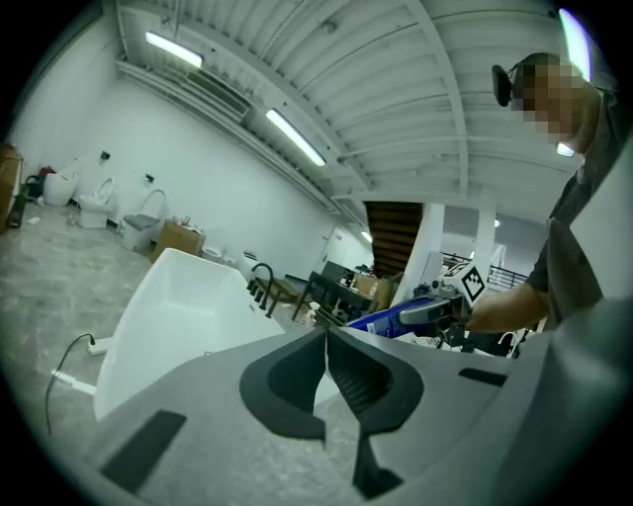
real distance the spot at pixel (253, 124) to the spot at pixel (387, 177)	285.7 centimetres.
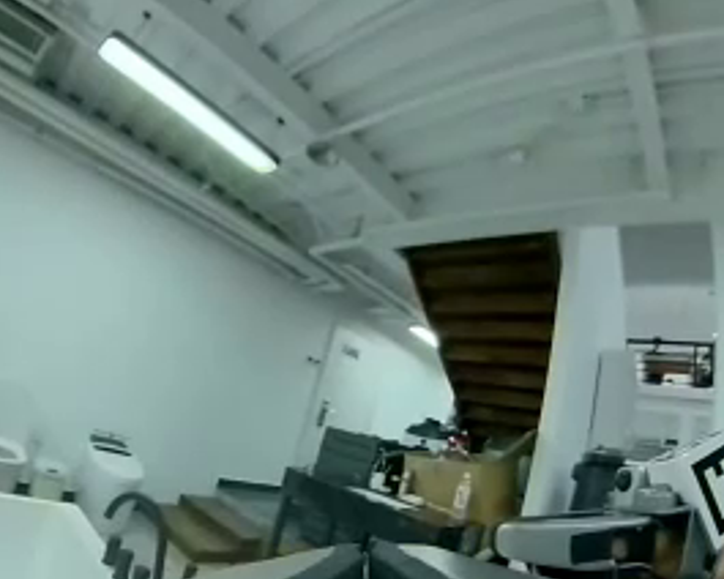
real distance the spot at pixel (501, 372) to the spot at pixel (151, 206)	350.4 centimetres.
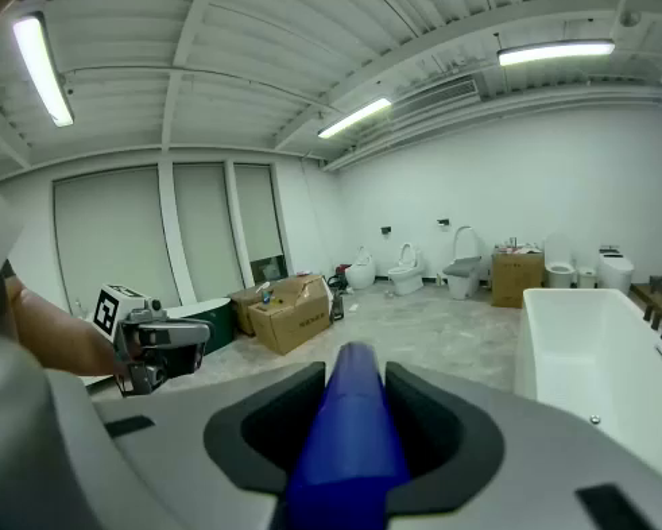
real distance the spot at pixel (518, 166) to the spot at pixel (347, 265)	364.6 centimetres.
